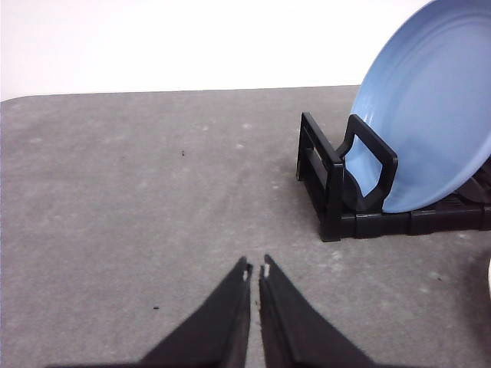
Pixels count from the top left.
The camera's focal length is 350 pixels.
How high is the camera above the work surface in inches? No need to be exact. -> The camera is at 8 inches.
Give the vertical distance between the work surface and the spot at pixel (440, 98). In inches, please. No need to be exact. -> Its height is 4 inches.
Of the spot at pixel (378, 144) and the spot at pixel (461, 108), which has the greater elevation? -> The spot at pixel (461, 108) is higher.
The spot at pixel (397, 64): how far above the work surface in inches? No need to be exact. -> It's 5 inches up.
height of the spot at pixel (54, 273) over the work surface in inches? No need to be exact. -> It's 0 inches up.
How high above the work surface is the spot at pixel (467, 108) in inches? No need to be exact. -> Its height is 4 inches.
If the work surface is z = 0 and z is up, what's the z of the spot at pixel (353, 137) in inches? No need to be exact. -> Its height is 2 inches.
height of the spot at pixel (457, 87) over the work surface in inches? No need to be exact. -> It's 5 inches up.
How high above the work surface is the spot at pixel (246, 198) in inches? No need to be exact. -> Its height is 0 inches.
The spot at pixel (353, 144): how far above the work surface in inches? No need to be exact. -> Its height is 2 inches.
